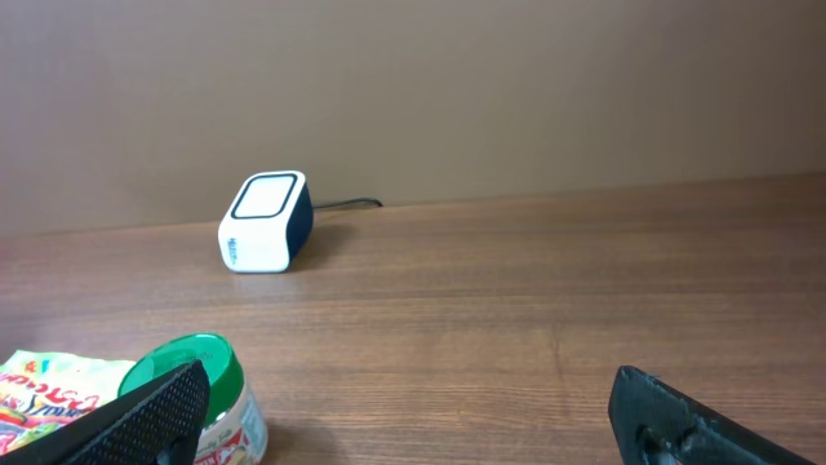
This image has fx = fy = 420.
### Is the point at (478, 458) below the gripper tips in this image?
Yep

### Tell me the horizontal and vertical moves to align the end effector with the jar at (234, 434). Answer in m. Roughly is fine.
Left: 0.10m / down: 0.14m

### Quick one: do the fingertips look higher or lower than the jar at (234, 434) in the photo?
Higher

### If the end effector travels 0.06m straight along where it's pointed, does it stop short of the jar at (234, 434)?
Yep

